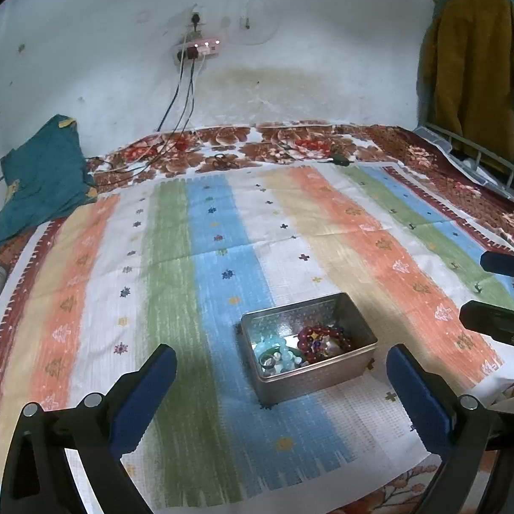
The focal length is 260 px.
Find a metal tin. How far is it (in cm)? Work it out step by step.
Pixel: (284, 321)
Edges: (296, 302), (322, 388)
Span in the image = √((322 - 296)² + (388 - 302)²) = 90 px
Physical span ≈ 10.9 cm
Depth = focal length · physical span / span in the image = 260 · 10.9 / 90 = 31.5 cm
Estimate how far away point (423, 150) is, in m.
1.01
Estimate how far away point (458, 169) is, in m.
0.95
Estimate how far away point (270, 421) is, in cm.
26.0
